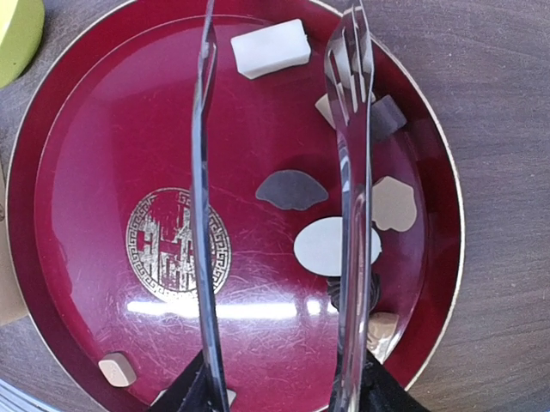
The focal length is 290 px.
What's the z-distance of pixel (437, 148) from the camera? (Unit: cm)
11.6cm
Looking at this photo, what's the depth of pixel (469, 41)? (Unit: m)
0.128m
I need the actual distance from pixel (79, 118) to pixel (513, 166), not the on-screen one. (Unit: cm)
28.0cm
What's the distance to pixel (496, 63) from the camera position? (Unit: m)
0.126m
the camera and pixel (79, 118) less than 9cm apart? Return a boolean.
False
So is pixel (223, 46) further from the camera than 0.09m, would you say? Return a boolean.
True
